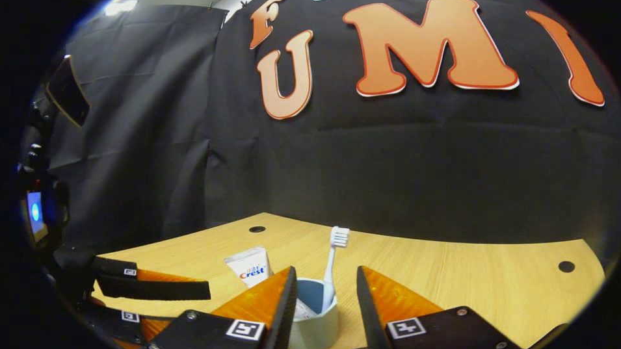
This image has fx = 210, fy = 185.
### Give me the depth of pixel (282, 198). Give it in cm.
72.3

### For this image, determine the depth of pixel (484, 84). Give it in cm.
25.4

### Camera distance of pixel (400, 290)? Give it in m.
0.099

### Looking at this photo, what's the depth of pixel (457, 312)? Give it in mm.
55

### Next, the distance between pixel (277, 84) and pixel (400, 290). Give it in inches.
27.9

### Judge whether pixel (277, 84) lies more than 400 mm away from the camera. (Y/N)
Y

